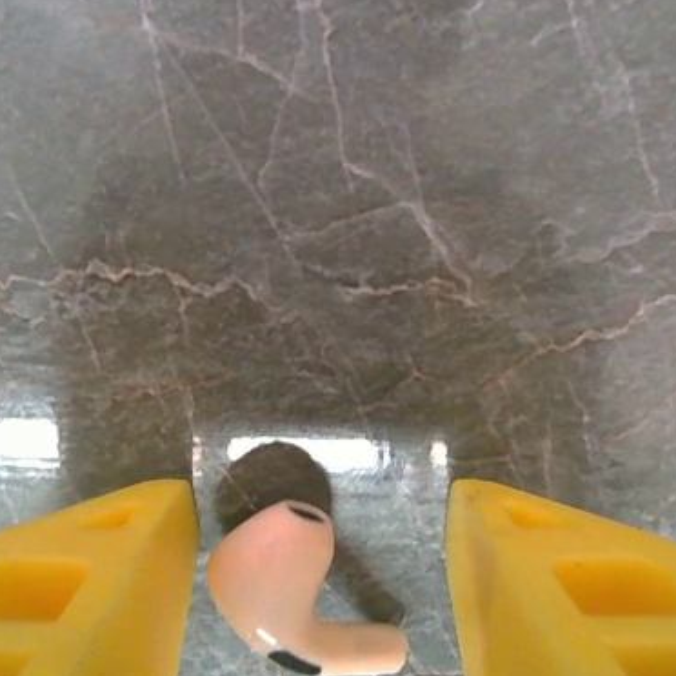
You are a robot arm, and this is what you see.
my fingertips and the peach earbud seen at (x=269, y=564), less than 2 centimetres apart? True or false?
True.
